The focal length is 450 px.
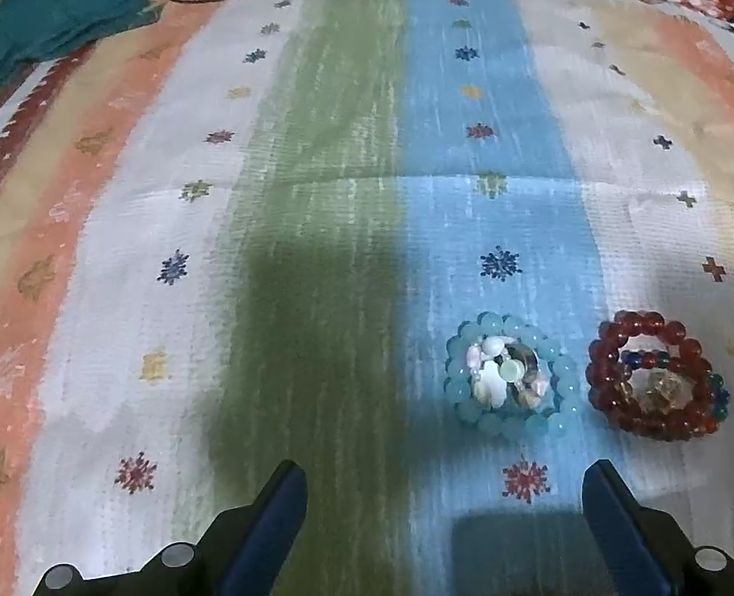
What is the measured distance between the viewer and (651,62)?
356mm

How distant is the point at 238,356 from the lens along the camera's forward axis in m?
0.217

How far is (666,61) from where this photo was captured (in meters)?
0.360

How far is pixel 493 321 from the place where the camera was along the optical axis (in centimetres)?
22.1

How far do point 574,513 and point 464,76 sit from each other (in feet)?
1.053

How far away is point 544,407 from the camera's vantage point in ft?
0.646

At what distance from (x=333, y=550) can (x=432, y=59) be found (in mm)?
363

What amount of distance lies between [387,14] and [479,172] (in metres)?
0.249

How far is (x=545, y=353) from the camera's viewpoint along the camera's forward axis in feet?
0.688

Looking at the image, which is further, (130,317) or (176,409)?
(130,317)

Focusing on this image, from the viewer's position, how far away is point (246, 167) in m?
0.286

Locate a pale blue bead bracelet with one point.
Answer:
[511,378]

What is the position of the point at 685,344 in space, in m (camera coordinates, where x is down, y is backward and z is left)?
(0.021, -0.197, -0.169)

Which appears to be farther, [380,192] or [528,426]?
[380,192]

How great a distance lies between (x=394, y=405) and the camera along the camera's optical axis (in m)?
0.201

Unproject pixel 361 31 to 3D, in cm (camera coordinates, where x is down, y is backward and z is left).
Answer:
(-25.2, -37.5, 1.5)

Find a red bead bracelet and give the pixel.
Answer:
[654, 384]

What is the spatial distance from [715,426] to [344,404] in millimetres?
192

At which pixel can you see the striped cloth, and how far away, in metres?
[318, 162], 0.286 metres

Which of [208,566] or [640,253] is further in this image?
[640,253]
